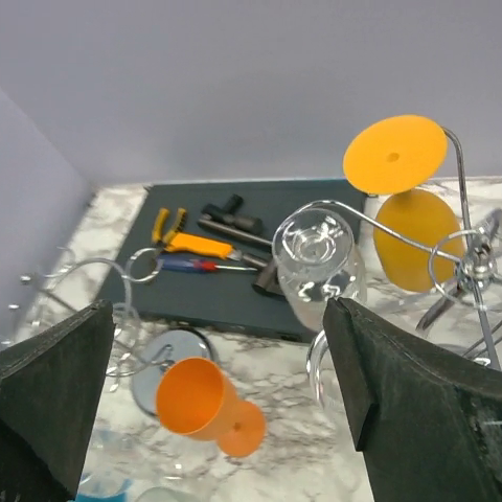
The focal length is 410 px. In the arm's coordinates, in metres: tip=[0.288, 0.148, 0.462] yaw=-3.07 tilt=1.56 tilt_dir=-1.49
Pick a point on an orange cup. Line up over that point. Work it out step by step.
Orange cup: at (199, 405)
Spot straight below the gripper: (368, 500)
Gap right in the picture ≈ -0.172 m
Gap up in the picture ≈ 0.099 m
Picture right, in the arm's axes = (cos(yaw), sin(yaw)) = (cos(-3.07), sin(-3.07)) = (-0.997, -0.072)
Picture up, in the arm's axes = (-sin(yaw), cos(yaw)) = (0.072, -0.997)
Move = gap right × picture right + gap up × picture up = -0.172 × (-0.997, -0.072) + 0.099 × (0.072, -0.997) = (0.179, -0.086) m
New position = tip + move = (0.288, 0.148) + (0.179, -0.086) = (0.467, 0.062) m
Distance to move = √(0.179² + (-0.086)²) = 0.199 m
Lined up already (within 0.02 m)? 0.199 ≥ 0.02, so no
